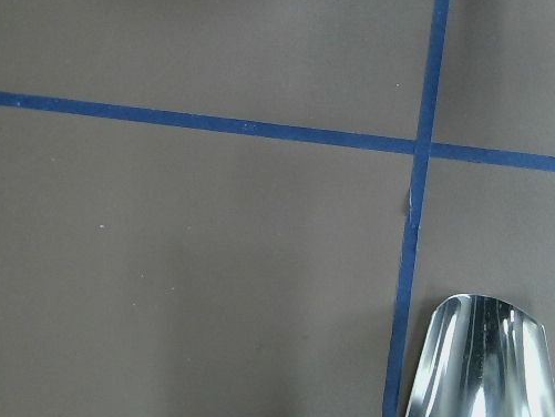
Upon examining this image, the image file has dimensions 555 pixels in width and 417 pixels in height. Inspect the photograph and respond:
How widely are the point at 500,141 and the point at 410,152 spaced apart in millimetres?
61

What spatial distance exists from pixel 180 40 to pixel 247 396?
0.824ft

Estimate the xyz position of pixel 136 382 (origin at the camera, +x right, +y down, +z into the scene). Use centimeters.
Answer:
(-9.7, 12.0, 35.7)

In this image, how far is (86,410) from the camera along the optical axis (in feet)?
1.179

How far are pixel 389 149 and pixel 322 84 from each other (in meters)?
0.064

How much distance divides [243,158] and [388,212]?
10.7 centimetres

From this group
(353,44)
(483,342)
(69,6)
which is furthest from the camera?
(69,6)

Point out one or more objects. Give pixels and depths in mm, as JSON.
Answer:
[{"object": "metal scoop", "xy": [483, 398], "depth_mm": 318}]

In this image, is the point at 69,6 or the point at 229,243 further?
the point at 69,6

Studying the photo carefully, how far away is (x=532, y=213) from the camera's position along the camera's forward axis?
1.096 feet

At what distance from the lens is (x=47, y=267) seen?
36.9 centimetres

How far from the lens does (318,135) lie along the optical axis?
35.3 centimetres

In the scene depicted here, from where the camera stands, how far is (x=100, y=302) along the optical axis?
36.3 centimetres

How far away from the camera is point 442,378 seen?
12.73 inches

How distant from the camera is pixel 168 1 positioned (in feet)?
1.215

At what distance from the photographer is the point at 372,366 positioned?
0.339 metres

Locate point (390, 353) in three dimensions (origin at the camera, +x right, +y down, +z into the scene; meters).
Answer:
(0.076, 0.097, 0.338)

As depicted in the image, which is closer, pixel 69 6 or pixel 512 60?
pixel 512 60
